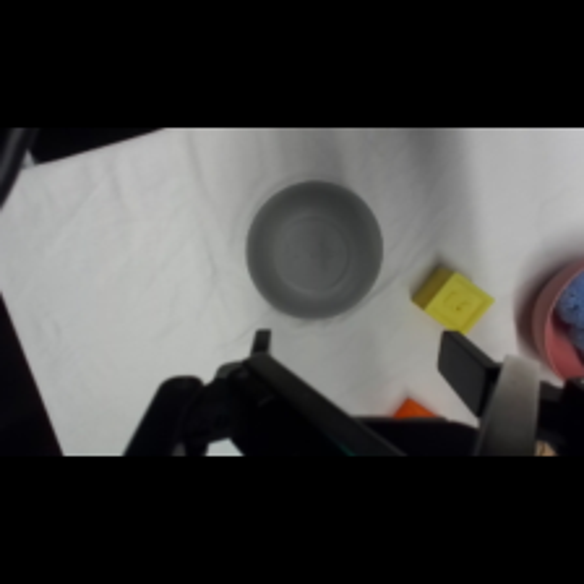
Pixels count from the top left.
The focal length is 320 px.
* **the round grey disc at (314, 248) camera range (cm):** 35
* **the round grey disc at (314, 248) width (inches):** 6
